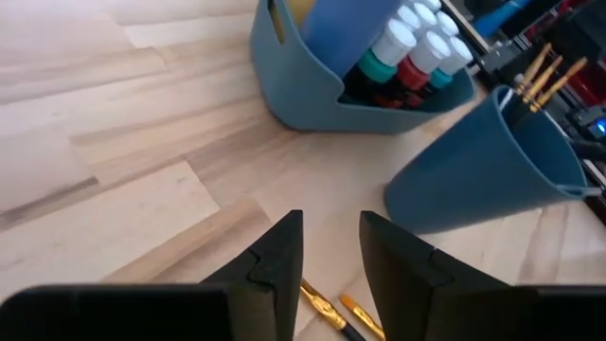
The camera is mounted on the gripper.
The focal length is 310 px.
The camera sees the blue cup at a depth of 19.2 centimeters.
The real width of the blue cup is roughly 7.6 centimeters.
